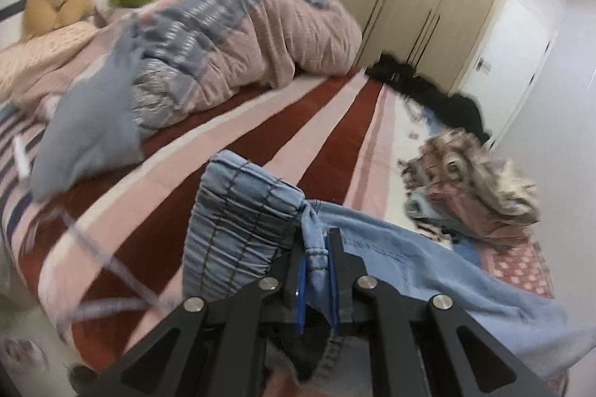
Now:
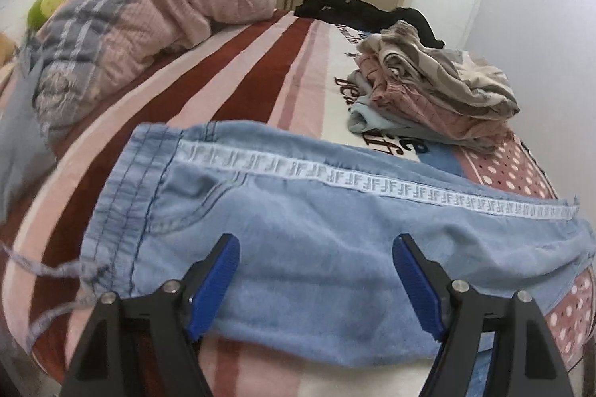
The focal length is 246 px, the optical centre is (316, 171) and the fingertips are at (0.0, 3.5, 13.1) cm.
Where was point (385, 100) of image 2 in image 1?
[438, 196]
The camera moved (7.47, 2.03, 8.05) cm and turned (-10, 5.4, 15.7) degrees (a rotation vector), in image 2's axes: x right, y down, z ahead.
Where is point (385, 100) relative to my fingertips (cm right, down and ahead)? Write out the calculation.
In image 1: (438, 196)
Lens distortion: too large to triangulate
Depth by eye: about 32.5 cm
Right of the camera: about 9.7 cm
Down from the camera: about -10.0 cm
Offset = (right, down, depth) - fingertips = (9.7, -10.0, 32.5) - (0.0, 3.5, 13.1) = (9.7, -13.5, 19.4) cm
Would closing now pinch that exact spot? no
